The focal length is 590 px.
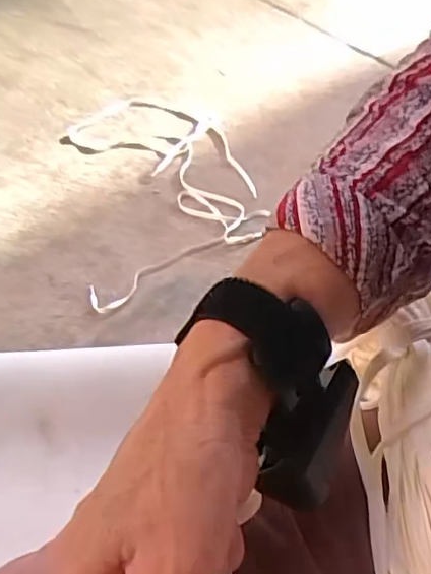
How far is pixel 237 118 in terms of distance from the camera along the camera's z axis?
4.420 ft

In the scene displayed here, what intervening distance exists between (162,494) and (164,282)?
777 millimetres

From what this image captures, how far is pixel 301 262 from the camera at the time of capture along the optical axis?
0.235 m

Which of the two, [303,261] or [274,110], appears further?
[274,110]

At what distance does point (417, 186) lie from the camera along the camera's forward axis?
0.250m

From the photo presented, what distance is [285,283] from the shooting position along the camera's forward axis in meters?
0.230

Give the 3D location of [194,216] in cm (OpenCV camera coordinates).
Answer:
(-2.7, -11.0, 107.3)

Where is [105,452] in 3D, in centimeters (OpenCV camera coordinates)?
(-12.8, 19.9, 70.8)

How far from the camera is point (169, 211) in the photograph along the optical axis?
3.541 feet

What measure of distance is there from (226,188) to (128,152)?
208 millimetres

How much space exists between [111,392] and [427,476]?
53.2 cm

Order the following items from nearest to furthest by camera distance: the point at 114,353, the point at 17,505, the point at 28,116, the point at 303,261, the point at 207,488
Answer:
the point at 207,488, the point at 303,261, the point at 17,505, the point at 114,353, the point at 28,116

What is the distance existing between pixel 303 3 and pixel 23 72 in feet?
2.714

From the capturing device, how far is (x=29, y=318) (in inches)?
35.75

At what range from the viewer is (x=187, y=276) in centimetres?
96.7

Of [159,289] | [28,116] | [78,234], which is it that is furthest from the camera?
[28,116]

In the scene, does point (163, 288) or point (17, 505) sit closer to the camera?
point (17, 505)

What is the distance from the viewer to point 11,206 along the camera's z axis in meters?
1.126

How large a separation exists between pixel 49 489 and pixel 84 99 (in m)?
0.938

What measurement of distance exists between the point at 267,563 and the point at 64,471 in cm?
48.9

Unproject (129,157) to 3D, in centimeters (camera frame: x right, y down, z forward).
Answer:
(-14.7, -22.5, 121.4)

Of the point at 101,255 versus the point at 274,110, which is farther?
the point at 274,110

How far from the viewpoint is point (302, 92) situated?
142.3cm
